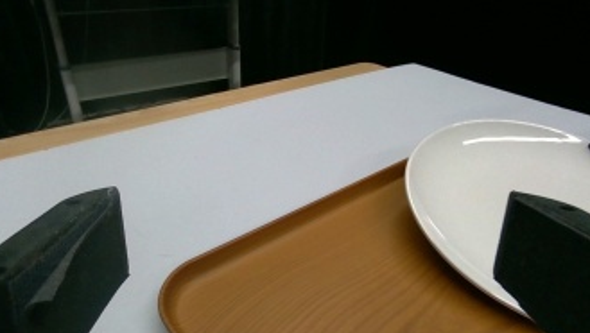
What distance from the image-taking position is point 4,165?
1.136 ft

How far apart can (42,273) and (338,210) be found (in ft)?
0.882

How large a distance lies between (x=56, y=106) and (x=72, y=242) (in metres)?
1.713

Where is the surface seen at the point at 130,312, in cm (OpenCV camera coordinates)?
(-9.6, 8.5, 21.7)

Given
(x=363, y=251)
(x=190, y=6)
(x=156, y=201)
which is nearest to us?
(x=363, y=251)

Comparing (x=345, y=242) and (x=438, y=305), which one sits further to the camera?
(x=345, y=242)

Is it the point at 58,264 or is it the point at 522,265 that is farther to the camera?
the point at 522,265

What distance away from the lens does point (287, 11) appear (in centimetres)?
170.1

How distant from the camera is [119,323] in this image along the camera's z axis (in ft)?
0.688

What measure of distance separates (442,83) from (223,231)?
0.478m

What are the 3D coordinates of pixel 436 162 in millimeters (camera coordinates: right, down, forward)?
(121, -3, 343)

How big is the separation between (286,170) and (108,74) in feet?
4.692

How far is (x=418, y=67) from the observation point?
2.308 ft

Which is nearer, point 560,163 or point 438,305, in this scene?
point 438,305

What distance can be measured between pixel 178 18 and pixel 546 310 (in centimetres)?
173.4

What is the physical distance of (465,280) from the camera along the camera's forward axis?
257mm

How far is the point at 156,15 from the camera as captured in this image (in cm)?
155.4

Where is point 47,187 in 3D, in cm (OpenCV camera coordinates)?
(-21.2, 1.8, 31.9)

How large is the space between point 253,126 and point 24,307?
1.318ft

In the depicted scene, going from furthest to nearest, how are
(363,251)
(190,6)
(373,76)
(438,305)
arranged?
1. (190,6)
2. (373,76)
3. (363,251)
4. (438,305)

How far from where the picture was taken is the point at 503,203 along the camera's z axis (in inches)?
12.95

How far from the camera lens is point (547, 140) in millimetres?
352

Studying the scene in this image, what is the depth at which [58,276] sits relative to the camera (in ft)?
0.199
